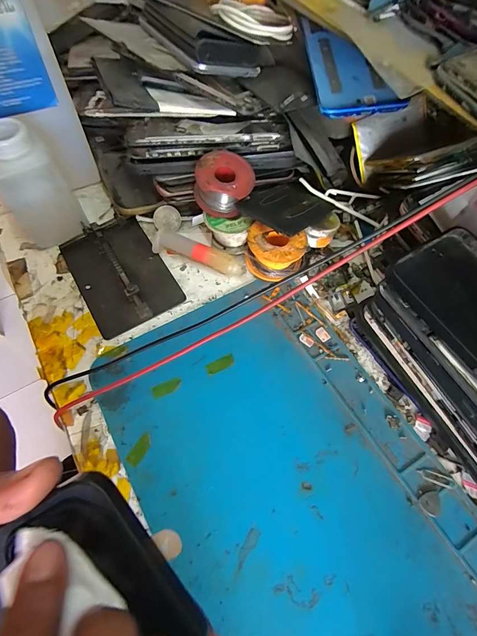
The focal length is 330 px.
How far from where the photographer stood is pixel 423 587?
202 mm

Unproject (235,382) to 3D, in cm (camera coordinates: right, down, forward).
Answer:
(-0.3, 5.3, 26.3)

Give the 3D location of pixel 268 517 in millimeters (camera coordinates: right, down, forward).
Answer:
(21, 137, 218)

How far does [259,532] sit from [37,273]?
0.292m

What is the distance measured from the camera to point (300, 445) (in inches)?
9.54

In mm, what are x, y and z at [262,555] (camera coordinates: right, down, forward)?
(15, 156, 208)

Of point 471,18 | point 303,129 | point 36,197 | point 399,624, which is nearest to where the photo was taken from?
point 399,624

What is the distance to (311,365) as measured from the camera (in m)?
0.273

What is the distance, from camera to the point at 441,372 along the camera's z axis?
0.211m

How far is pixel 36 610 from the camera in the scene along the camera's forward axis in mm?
87

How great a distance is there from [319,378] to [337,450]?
0.056 metres

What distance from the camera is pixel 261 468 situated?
23.4cm

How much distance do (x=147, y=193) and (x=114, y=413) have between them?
0.728ft

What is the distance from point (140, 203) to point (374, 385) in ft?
0.904

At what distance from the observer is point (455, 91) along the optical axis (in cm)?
20.3

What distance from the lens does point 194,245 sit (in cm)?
31.3

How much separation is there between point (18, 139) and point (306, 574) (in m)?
0.369

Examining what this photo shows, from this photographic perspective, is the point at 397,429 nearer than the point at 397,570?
No

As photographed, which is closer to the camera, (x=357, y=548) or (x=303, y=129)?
(x=357, y=548)

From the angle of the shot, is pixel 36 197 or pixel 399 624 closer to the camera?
pixel 399 624

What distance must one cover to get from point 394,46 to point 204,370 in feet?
0.868

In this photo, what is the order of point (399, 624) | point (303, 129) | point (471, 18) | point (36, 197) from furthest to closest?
point (303, 129) → point (36, 197) → point (471, 18) → point (399, 624)

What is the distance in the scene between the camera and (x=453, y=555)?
211mm
